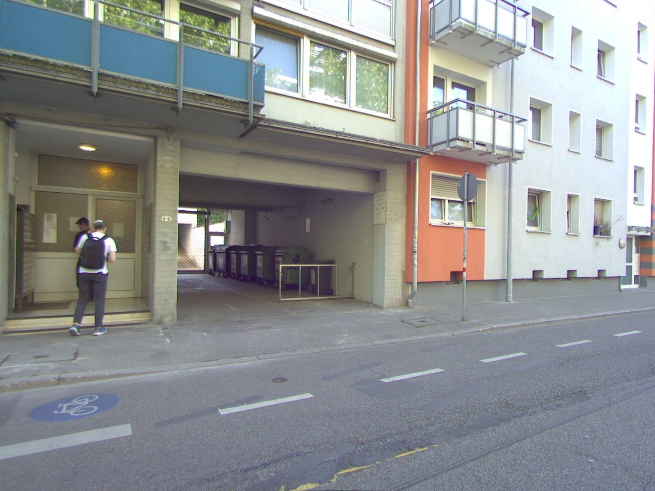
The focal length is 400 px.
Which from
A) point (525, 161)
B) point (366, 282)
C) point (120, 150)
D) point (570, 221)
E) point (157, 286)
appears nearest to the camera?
point (157, 286)

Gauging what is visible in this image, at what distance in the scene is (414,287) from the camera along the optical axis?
10352 mm

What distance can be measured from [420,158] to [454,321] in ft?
13.7

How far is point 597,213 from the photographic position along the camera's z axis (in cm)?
1491

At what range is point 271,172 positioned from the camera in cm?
919

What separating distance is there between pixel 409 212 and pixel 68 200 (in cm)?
779

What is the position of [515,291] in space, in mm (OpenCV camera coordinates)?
(5916, 1410, 12478)

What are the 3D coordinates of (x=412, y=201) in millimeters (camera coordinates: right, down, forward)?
(2145, -1083, 10154)

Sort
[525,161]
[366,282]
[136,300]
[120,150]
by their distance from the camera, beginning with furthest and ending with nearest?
[525,161]
[366,282]
[136,300]
[120,150]

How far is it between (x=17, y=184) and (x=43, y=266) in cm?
169

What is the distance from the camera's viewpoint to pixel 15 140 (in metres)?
8.22

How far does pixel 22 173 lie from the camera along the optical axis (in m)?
8.47

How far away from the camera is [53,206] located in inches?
348

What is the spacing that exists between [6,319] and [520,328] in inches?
366

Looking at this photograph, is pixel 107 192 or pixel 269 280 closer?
pixel 107 192

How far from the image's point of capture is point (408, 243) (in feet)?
33.4

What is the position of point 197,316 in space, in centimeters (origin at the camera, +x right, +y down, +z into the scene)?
(-256, 135, 804)

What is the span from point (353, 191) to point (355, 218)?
0.76m

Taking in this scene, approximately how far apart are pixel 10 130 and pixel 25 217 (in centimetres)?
210

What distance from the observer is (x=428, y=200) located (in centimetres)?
1084

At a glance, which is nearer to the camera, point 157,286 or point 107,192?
point 157,286

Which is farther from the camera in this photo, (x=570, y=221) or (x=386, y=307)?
(x=570, y=221)

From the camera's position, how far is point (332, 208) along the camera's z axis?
41.6 feet
